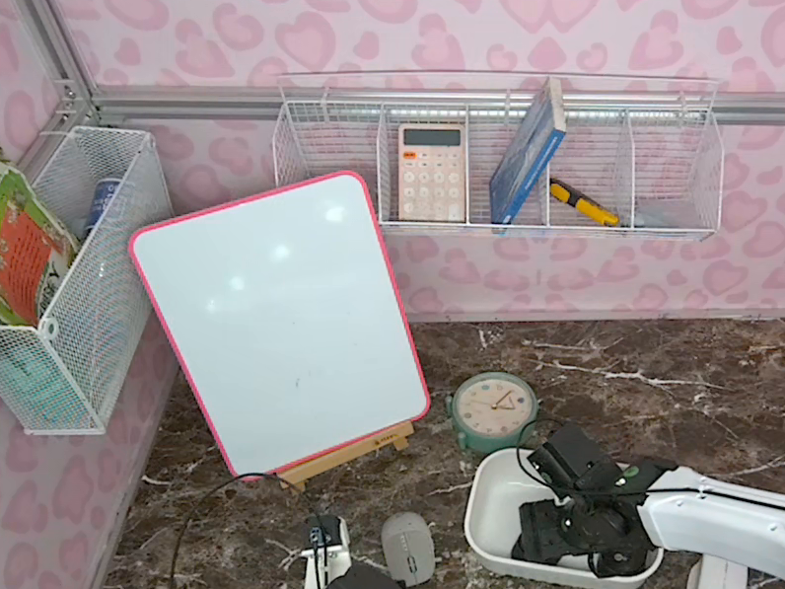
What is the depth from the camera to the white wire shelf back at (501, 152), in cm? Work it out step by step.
Edges: (501, 69), (501, 236)
Actual size ≈ 21.7 cm
Size in pixels = 236 - 69 = 167 px
Focal length ≈ 740 px
Distance = focal length · actual size / size in pixels = 740 · 21.7 / 167 = 96.2 cm
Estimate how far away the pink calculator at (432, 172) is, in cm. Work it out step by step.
Edges: (432, 123), (432, 221)
Actual size ≈ 12.6 cm
Size in pixels = 221 - 123 = 98 px
Distance = focal length · actual size / size in pixels = 740 · 12.6 / 98 = 95.1 cm
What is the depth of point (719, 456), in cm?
105.7
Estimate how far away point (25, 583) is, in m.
0.873
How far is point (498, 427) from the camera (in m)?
1.055
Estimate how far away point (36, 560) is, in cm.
89.4
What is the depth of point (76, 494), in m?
0.983
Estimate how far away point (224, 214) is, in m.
0.848
